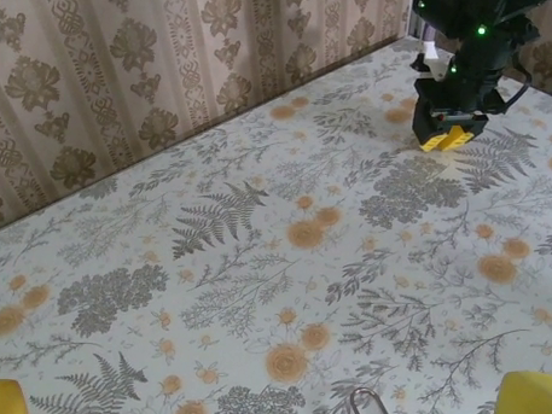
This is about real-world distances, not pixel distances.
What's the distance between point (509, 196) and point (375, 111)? The vector from point (509, 196) to point (375, 111) has a length of 24.7cm.
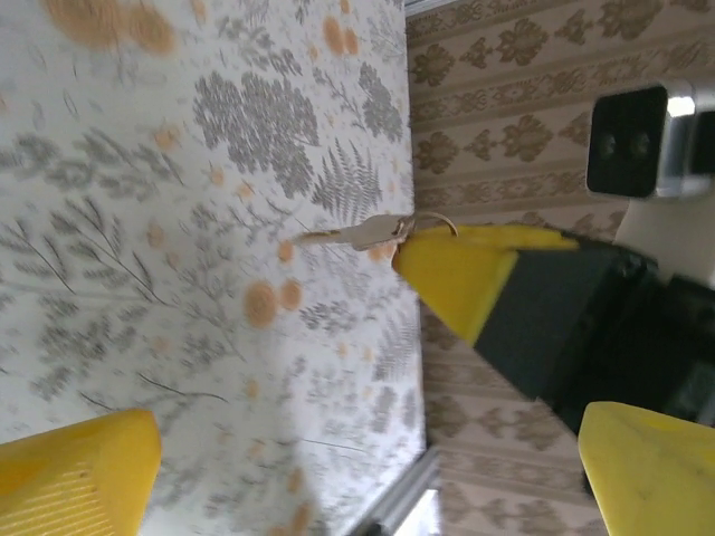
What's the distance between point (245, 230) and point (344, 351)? The vector from point (245, 230) to point (344, 351) has a length of 18.8cm.
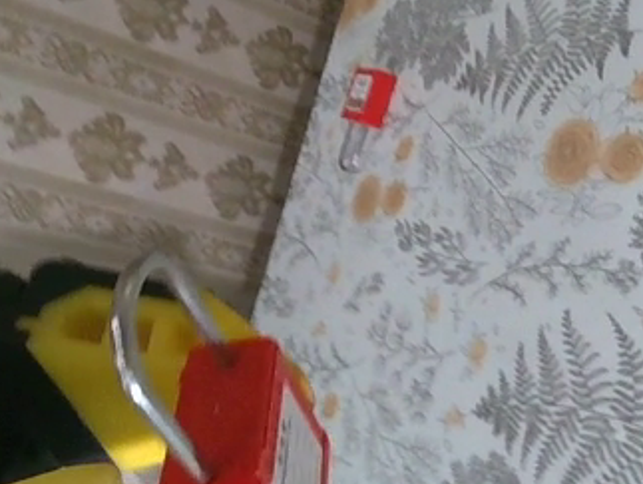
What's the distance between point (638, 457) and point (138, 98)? The vector from point (638, 457) to point (138, 98) has a length of 57.0cm.
